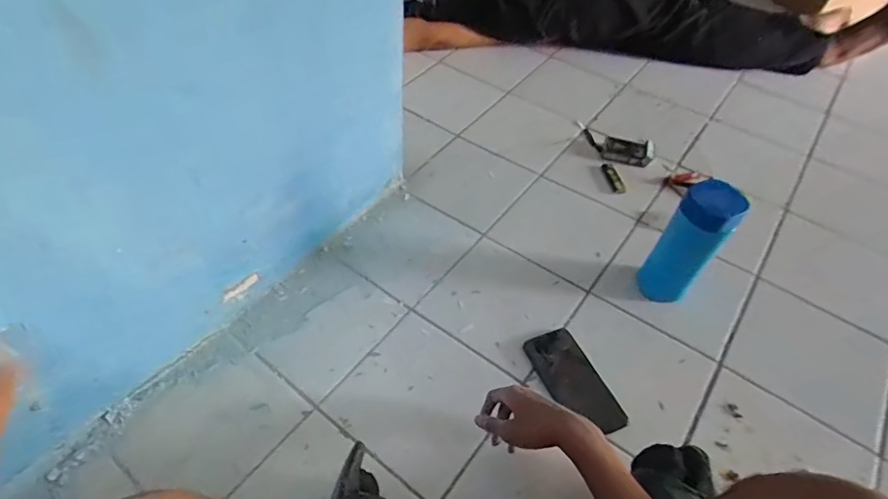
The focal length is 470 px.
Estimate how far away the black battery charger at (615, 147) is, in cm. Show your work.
Edge pixels: (581, 131), (654, 150)
Physical span across the view ≈ 15.7 cm
Span in the image = sqrt((654 - 581)^2 + (150 - 131)^2) = 75 px
Depth = focal length * physical span / span in the image = 470 * 15.7 / 75 = 98.4 cm
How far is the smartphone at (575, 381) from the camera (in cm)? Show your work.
Edge pixels: (540, 334), (609, 434)
Physical span across the view ≈ 16.6 cm
Span in the image = sqrt((609 - 540)^2 + (434 - 334)^2) = 121 px
Depth = focal length * physical span / span in the image = 470 * 16.6 / 121 = 64.5 cm
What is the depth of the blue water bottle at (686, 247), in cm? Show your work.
Edge pixels: (728, 183), (650, 300)
Physical span across the view ≈ 20.2 cm
Span in the image = sqrt((728 - 650)^2 + (300 - 183)^2) = 141 px
Depth = focal length * physical span / span in the image = 470 * 20.2 / 141 = 67.3 cm
